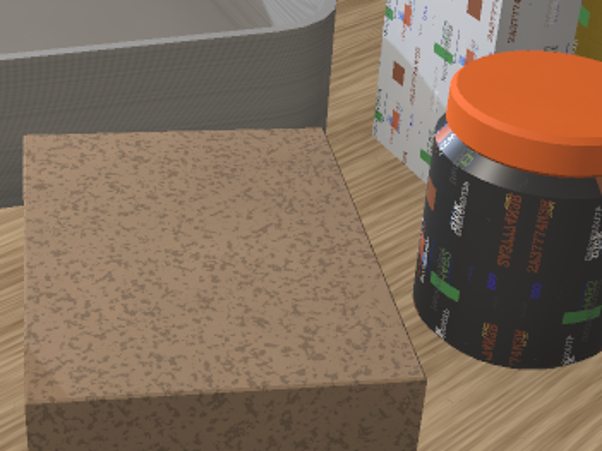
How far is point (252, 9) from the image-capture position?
2.265ft

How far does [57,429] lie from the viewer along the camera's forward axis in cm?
36.3

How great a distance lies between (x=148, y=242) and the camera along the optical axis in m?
0.432

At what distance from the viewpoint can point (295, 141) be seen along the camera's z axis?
0.502m

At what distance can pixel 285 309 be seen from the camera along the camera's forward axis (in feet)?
1.322

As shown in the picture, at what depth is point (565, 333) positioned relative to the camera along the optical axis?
1.506 ft

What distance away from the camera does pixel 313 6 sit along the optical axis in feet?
2.017

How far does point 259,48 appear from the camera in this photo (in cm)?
55.9
